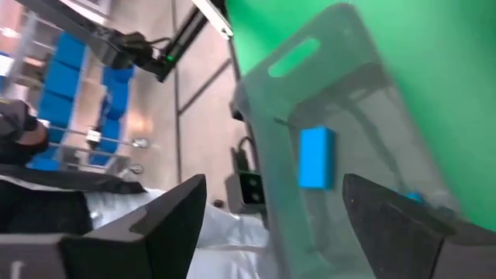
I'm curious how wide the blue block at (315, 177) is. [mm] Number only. 34
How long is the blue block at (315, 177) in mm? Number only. 61
